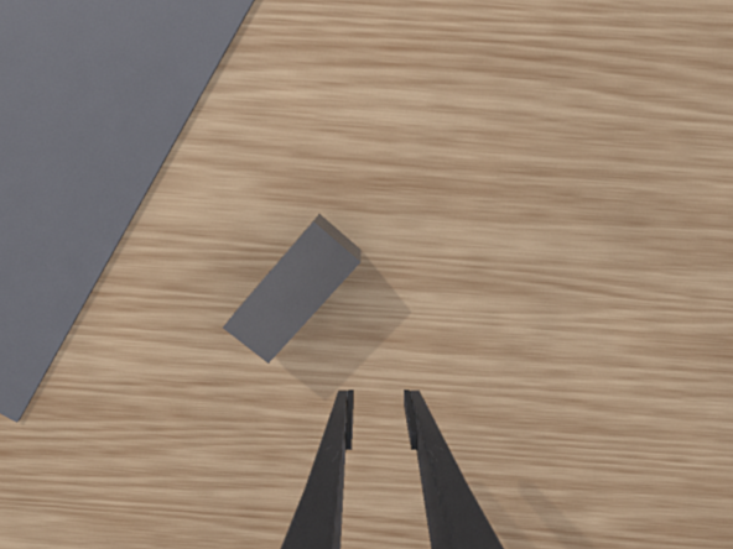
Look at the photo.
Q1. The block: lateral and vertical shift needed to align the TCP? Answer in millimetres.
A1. left 32 and up 27

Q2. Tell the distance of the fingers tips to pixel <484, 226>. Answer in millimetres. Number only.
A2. 90

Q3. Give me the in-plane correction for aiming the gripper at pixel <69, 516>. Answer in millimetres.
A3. left 153 and down 99

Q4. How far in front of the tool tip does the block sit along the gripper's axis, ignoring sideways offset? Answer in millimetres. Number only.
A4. 36

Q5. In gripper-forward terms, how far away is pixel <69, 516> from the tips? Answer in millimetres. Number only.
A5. 64

